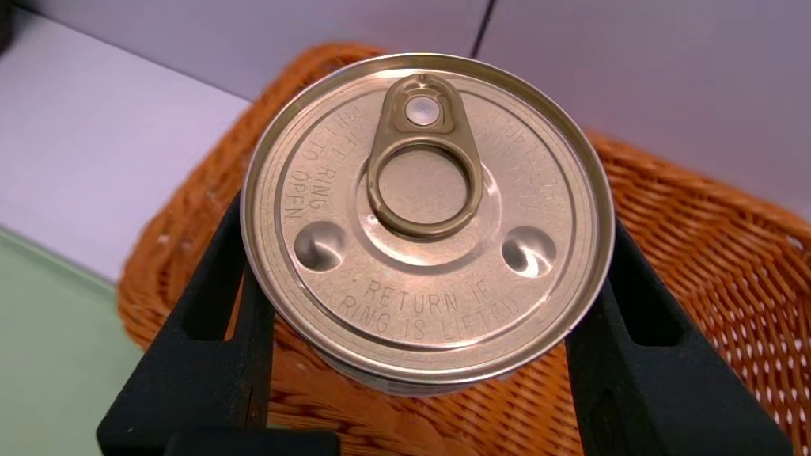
Quick check: width of the tin can at [430, 208]? Measure in inches. Answer in a sentence. I'd say 2.6 inches.
What's the 3D distance the orange basket at [760, 279] to the tin can at [430, 208]? Measure in inches. Tell me briefly. Best guess: 10.0 inches.
Between the tin can at [430, 208] and the orange basket at [760, 279], which is at greater depth? Answer in a sentence. The orange basket is farther.
